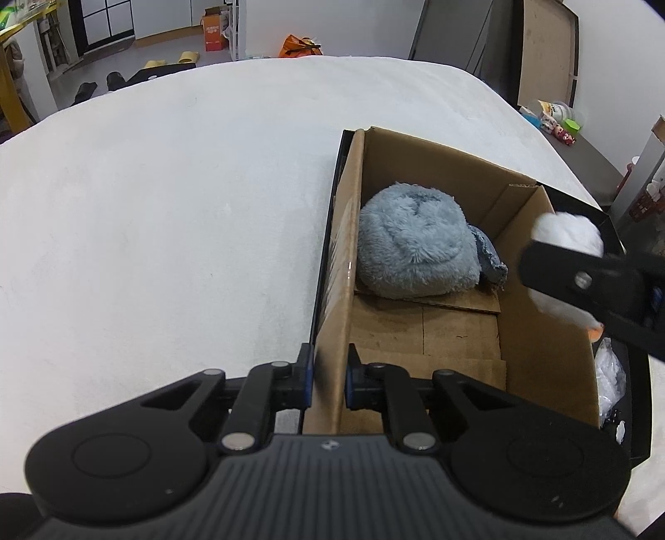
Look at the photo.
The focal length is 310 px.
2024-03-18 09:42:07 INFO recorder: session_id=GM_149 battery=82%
Which is closer to the camera if you compare point (304, 100) and point (289, 269)? -> point (289, 269)
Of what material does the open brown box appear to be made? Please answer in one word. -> Cardboard
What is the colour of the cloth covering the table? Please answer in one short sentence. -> The cloth is white.
nearer the camera? point (328, 335) or point (93, 278) -> point (328, 335)
does the camera sit more than 0.07 m from the fluffy grey-blue plush at (412, 240)
(yes/no) -> Yes.
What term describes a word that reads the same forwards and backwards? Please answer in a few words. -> A palindrome
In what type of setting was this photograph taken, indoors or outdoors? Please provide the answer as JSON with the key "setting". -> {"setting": "indoors"}
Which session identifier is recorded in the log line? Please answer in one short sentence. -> The session identifier is GM_149.
